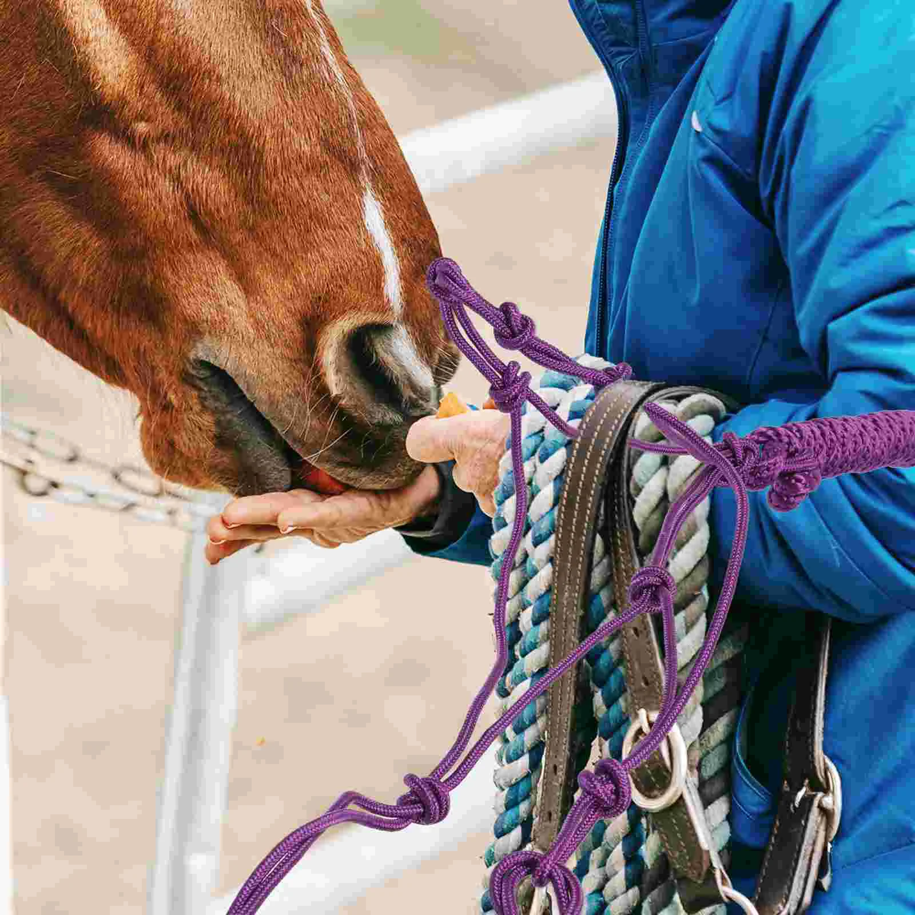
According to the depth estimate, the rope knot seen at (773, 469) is 0.98 metres from the camera.
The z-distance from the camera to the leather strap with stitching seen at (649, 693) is 1.11 metres.
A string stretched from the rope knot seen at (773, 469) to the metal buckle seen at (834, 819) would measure 0.24 metres.
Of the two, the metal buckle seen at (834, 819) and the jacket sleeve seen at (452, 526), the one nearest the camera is the metal buckle.
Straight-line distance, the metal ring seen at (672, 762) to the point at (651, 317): 0.27 metres.
